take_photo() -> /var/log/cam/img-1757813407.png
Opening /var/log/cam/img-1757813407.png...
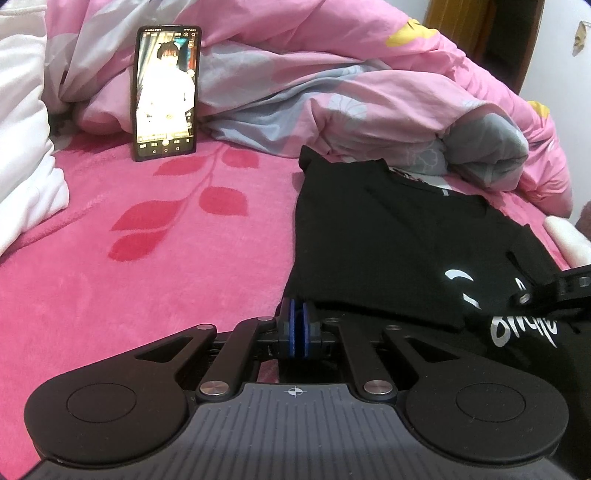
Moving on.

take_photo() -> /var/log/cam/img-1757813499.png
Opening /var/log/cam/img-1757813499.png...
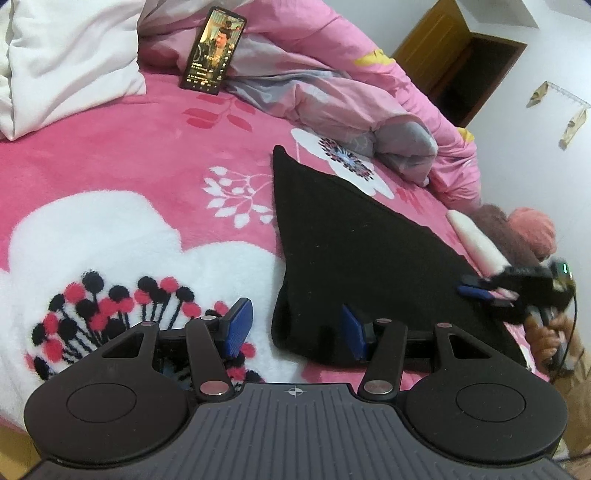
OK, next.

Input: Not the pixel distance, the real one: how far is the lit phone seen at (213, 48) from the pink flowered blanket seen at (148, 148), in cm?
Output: 27.9
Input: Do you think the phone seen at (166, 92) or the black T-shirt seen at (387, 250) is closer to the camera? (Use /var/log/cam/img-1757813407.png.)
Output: black T-shirt
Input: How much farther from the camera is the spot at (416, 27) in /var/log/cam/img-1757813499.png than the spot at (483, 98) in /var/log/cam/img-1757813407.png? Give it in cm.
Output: 124.5
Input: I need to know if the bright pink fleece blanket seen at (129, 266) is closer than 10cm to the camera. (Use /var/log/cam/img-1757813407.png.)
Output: no
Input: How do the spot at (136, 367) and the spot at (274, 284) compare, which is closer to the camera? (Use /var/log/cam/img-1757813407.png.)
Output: spot at (136, 367)
